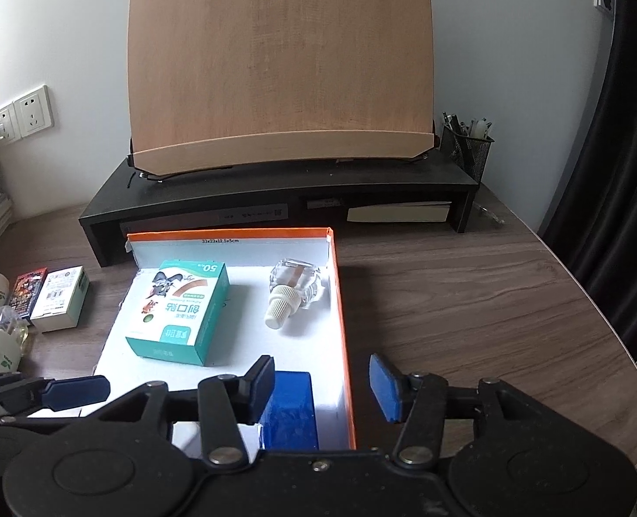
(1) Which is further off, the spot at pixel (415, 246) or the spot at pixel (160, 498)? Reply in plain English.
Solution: The spot at pixel (415, 246) is deeper.
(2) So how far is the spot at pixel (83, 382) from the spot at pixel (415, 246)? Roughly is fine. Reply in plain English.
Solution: Close to 14 inches.
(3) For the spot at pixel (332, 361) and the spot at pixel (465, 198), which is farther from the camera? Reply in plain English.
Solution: The spot at pixel (465, 198) is the farther one.
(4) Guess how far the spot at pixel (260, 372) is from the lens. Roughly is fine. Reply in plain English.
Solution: Close to 4 inches.
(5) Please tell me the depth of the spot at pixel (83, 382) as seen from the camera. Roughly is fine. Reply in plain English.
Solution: Somewhere near 6 inches.
